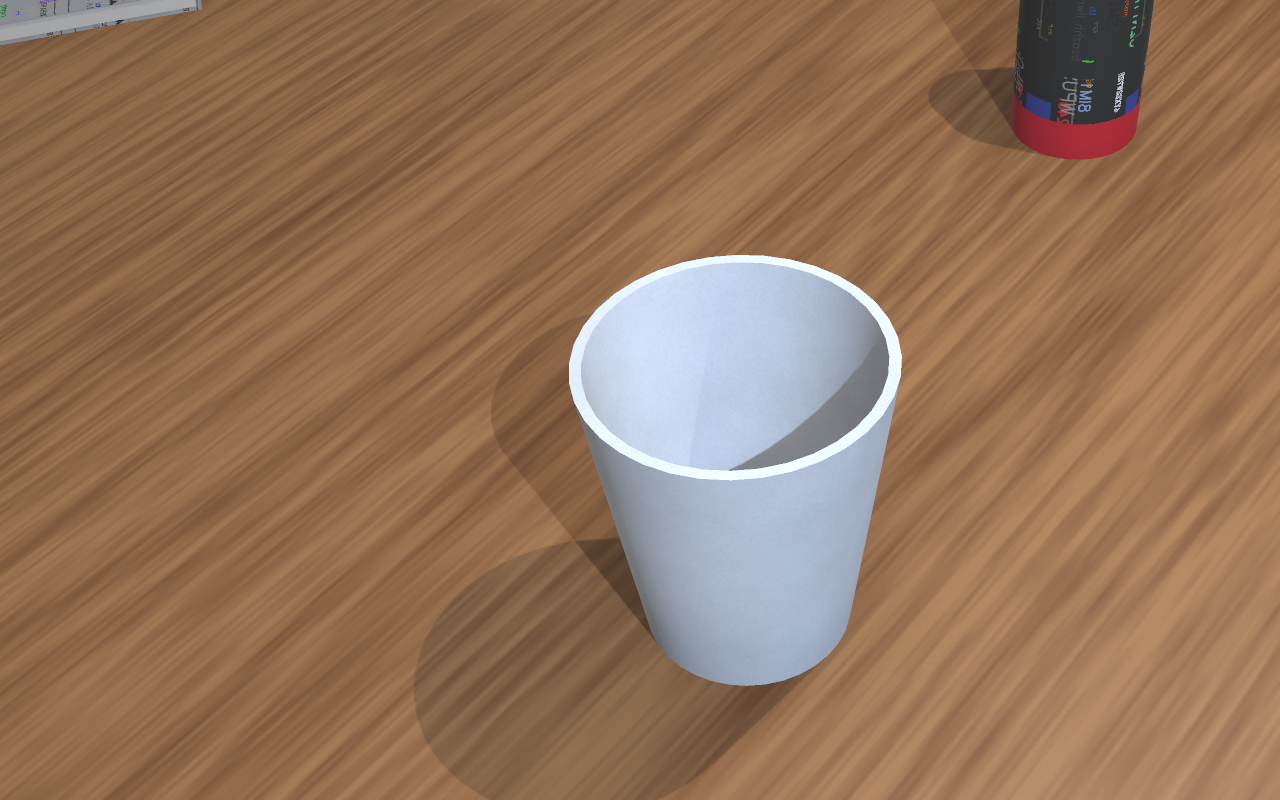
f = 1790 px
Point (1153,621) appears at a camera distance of 19.0 inches.
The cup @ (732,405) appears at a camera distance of 19.2 inches.
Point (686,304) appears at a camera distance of 18.4 inches.
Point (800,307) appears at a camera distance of 18.3 inches.
